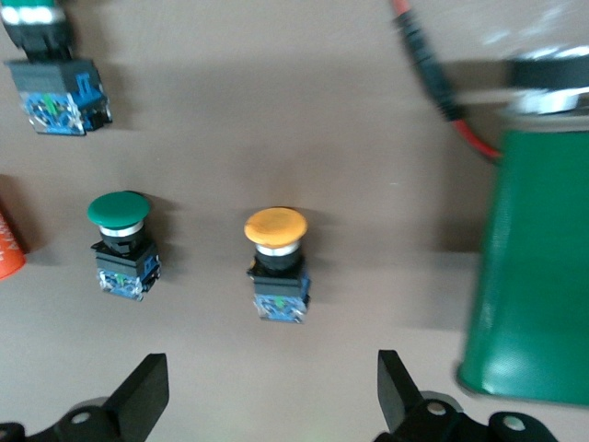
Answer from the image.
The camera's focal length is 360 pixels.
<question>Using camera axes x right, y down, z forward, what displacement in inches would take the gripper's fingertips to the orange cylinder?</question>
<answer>[-8.7, -1.3, 4.9]</answer>
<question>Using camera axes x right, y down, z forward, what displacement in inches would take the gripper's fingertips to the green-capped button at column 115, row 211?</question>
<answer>[-4.5, -2.8, 3.0]</answer>
